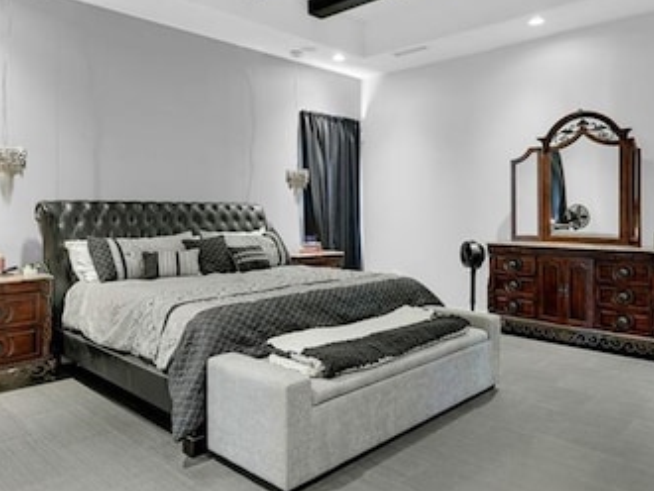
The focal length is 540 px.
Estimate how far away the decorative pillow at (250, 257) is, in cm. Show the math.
Endpoints: (231, 259), (269, 259)
True size ≈ 32.8 cm
Size in the image = 269 − 231 = 38 px
Distance from the camera = focal length × true size ÷ size in the image = 540 × 32.8 ÷ 38 = 466.1 cm
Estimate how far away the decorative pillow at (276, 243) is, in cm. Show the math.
Endpoints: (269, 227), (286, 264)
True size ≈ 39.2 cm
Size in the image = √((286 − 269)² + (264 − 227)²) = 41 px
Distance from the camera = focal length × true size ÷ size in the image = 540 × 39.2 ÷ 41 = 516.3 cm
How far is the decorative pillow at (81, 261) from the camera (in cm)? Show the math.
Endpoints: (74, 239), (87, 282)
True size ≈ 34.7 cm
Size in the image = √((87 − 74)² + (282 − 239)²) = 45 px
Distance from the camera = focal length × true size ÷ size in the image = 540 × 34.7 ÷ 45 = 416.4 cm
